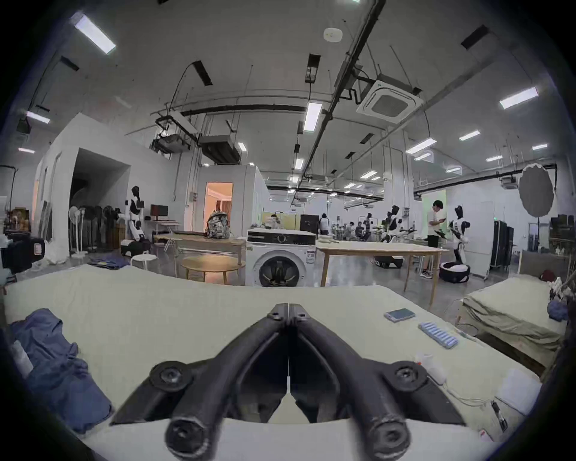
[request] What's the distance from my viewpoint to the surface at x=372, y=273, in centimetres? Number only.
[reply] 345.1
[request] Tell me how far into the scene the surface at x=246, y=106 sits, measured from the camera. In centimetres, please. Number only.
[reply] 334.8
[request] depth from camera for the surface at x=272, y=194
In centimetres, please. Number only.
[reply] 801.1
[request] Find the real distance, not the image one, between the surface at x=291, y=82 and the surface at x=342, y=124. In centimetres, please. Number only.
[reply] 340.1
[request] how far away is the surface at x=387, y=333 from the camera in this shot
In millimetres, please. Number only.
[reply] 467
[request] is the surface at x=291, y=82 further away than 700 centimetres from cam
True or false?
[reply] False.
